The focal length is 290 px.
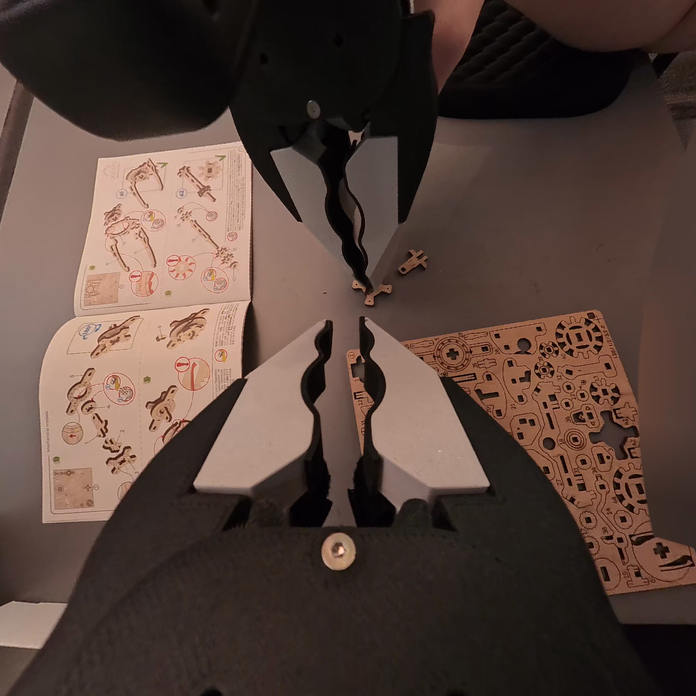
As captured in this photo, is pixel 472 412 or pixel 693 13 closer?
pixel 472 412

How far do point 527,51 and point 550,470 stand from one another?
0.326 metres

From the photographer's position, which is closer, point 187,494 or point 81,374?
point 187,494

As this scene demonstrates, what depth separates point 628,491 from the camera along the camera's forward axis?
0.177 meters

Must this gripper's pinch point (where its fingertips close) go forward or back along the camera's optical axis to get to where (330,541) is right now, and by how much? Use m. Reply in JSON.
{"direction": "back", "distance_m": 0.101}

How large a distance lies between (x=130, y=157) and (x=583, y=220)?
1.264 ft

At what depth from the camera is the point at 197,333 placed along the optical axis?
0.205m

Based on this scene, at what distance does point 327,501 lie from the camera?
0.189 m

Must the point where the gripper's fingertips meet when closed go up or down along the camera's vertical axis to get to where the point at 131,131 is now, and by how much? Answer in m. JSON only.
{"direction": "up", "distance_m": 0.030}

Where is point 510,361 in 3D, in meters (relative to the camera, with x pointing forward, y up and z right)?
(0.200, -0.010, 0.111)

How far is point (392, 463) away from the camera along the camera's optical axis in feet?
0.226

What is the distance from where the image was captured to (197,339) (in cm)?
20.3

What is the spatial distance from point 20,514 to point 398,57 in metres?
0.333

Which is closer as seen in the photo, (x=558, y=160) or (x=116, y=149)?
(x=558, y=160)

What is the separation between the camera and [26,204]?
260 mm

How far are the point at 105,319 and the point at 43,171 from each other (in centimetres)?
17.5

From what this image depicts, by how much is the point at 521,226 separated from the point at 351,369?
171mm

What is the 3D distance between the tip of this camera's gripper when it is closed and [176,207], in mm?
204

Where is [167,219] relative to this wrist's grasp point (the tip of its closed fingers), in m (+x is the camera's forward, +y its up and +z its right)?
(0.093, 0.094, -0.151)

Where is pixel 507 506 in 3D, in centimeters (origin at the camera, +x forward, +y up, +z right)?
(6.0, -3.3, 3.3)

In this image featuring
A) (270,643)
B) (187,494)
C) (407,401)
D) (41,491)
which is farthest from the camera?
(41,491)

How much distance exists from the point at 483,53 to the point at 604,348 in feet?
0.841

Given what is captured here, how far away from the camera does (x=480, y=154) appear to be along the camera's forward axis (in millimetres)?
242

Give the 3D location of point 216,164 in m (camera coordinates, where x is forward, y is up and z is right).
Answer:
(0.257, 0.162, -0.115)

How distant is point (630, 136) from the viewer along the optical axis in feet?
0.776

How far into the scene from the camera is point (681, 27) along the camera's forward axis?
0.209 m

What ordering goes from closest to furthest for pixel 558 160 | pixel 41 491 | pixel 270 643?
pixel 270 643
pixel 41 491
pixel 558 160
